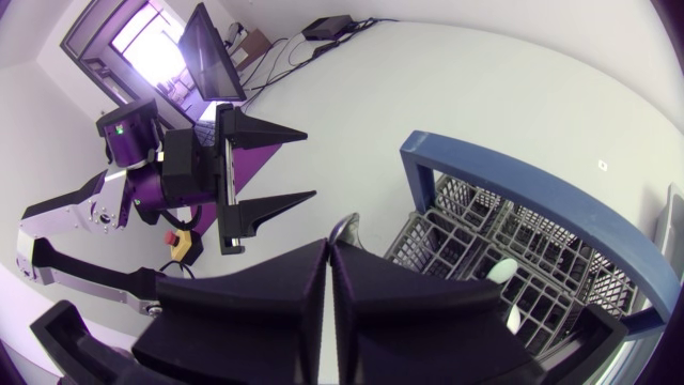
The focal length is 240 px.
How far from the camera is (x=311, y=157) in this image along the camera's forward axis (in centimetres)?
49.5

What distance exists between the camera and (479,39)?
0.436m

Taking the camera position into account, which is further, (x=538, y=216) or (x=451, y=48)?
(x=451, y=48)

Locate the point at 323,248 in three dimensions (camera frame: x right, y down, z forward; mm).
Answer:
(-3, 27, 92)

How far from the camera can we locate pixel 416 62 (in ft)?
1.634

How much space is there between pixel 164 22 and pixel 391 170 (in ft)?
14.492

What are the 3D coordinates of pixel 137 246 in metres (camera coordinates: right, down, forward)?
(-1.328, 0.451, 1.219)

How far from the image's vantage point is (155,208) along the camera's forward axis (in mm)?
215

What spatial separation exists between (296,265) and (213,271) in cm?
50.8

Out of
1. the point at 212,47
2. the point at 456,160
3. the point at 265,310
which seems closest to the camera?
the point at 265,310

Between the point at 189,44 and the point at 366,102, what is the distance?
83.5cm

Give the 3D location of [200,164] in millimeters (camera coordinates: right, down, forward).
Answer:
(-121, -15, 200)

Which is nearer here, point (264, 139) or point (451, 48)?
point (264, 139)

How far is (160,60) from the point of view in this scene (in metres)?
2.975

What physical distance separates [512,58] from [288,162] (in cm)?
55.1

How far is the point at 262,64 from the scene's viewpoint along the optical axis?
1.102 metres

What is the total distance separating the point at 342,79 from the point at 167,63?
4.139 meters

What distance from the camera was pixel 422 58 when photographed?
49.5 centimetres

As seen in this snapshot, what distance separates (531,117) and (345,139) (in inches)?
13.82

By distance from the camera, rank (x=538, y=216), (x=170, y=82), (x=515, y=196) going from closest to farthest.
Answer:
(x=515, y=196) → (x=538, y=216) → (x=170, y=82)

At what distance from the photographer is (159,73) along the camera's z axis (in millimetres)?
3095

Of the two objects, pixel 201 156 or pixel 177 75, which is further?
pixel 177 75

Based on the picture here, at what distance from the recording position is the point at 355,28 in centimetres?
76.4
